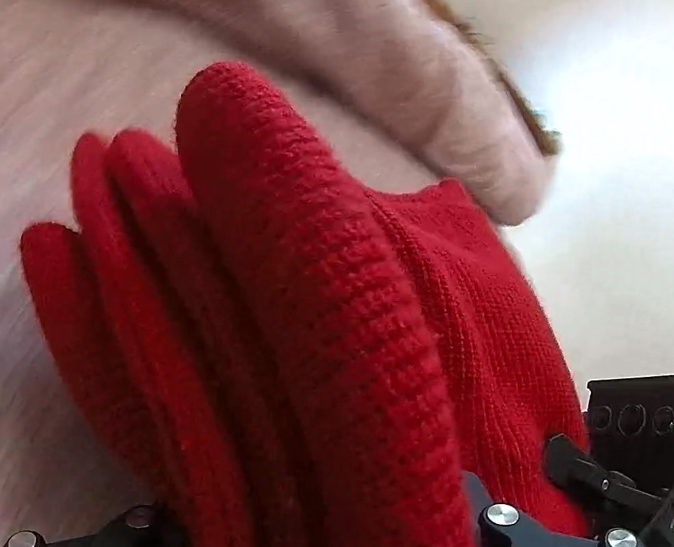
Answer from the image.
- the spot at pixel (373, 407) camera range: 6 cm
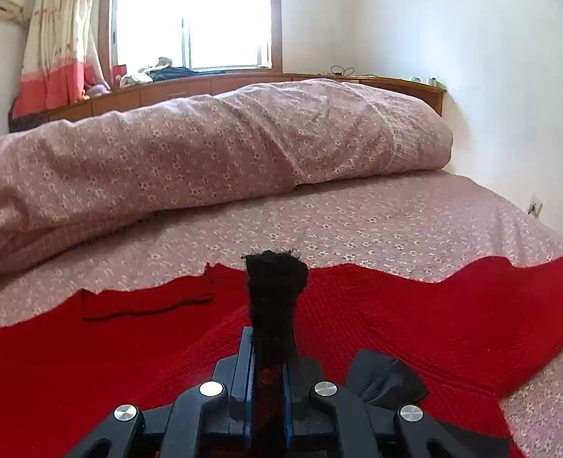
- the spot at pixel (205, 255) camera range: 29 cm
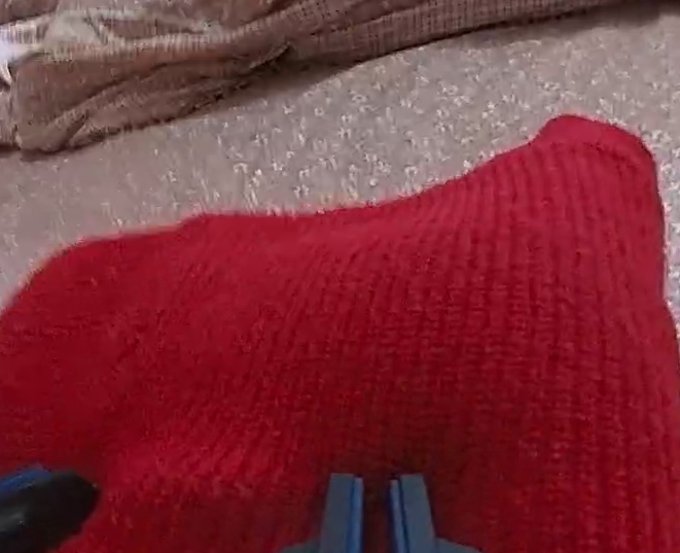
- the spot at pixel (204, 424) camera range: 14 cm
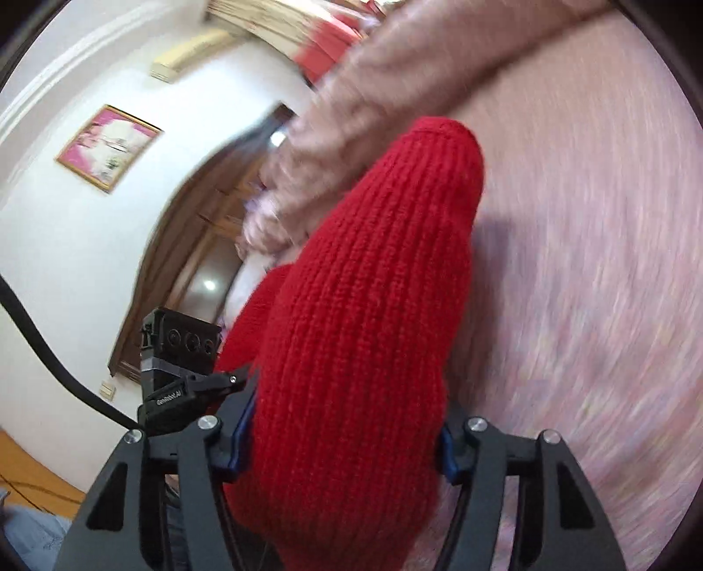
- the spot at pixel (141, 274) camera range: 113 cm
